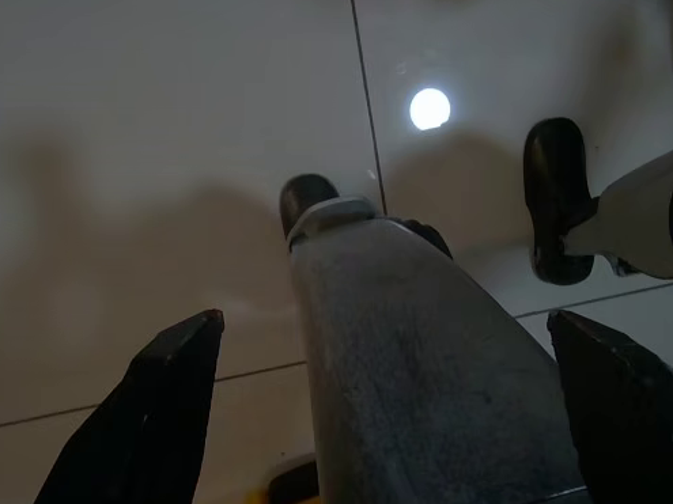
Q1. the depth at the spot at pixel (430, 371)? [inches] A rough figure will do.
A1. I'd estimate 5 inches.

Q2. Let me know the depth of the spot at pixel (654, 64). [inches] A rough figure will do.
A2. 24 inches.

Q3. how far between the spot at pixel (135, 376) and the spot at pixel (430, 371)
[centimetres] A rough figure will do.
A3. About 7 centimetres, straight-line.

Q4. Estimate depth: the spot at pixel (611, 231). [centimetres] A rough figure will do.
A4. It's roughly 45 centimetres from the lens.

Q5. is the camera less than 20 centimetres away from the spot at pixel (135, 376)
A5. yes

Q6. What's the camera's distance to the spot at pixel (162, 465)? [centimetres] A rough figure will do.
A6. Close to 8 centimetres.

